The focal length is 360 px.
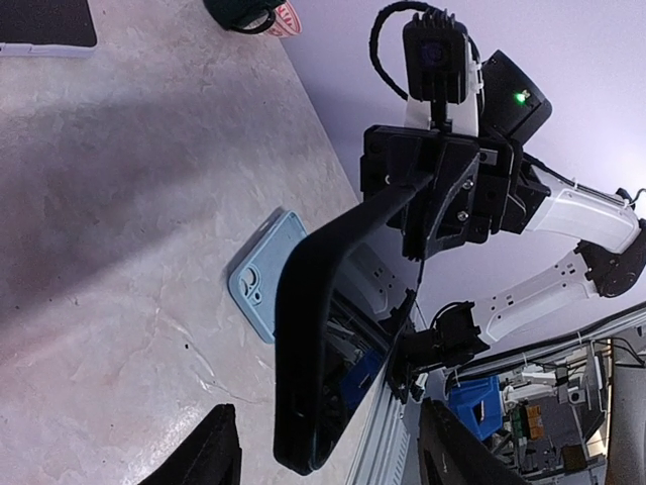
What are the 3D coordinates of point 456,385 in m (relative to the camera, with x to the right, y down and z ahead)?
(0.330, 0.354, 0.800)

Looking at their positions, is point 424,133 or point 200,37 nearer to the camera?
point 424,133

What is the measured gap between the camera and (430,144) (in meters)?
0.20

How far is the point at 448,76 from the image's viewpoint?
17.6 centimetres

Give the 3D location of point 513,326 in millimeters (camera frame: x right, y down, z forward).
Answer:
(284, 125, 475)

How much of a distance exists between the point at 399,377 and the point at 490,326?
0.16 meters

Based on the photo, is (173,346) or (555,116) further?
(555,116)

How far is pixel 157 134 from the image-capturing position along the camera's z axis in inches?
10.37

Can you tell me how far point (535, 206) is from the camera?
0.30 m

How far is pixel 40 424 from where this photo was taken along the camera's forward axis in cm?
12.0

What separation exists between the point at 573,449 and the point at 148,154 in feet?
13.54

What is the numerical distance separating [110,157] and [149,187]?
0.128ft

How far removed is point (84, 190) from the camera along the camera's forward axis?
190 millimetres

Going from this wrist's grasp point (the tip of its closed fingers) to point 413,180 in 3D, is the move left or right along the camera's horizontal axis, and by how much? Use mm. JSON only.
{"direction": "right", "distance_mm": 43}

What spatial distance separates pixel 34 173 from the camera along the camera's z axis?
15.8cm

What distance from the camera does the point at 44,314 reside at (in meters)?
0.14

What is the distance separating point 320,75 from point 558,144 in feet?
1.57

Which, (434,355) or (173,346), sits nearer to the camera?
(173,346)

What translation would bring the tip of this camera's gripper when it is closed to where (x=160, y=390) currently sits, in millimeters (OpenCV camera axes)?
(-103, 41, 100)

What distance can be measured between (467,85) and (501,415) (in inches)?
35.74

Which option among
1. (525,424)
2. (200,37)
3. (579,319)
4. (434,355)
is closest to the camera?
(200,37)

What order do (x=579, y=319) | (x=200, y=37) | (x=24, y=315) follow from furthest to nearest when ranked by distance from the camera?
(x=579, y=319) > (x=200, y=37) > (x=24, y=315)

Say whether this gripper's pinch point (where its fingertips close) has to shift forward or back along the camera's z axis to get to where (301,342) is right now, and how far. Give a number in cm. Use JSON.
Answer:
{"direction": "back", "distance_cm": 2.3}

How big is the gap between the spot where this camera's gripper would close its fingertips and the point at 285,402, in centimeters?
2.1

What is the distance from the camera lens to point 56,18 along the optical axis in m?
0.17

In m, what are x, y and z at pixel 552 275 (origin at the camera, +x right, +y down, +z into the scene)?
(0.325, 0.045, 0.434)

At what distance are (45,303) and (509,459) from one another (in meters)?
4.14
